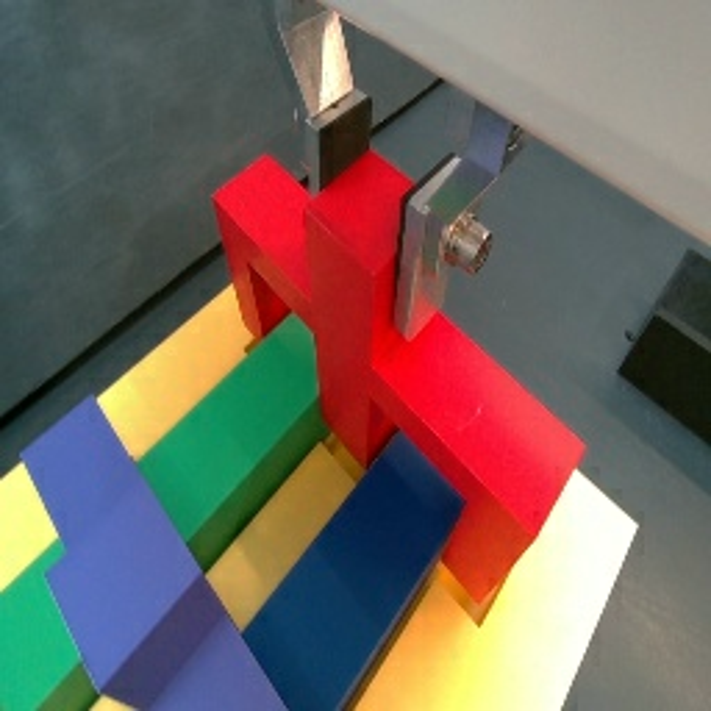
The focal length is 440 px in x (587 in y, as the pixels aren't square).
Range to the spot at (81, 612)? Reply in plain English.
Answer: The distance between the camera and the spot at (81, 612) comes out to 0.110m.
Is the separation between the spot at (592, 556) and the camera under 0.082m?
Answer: nope
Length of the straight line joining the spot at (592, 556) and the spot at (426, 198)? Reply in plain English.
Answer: Taking depth into account, the spot at (592, 556) and the spot at (426, 198) are 0.158m apart.
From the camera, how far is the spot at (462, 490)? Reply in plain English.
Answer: In camera coordinates, the spot at (462, 490) has a depth of 0.138m.
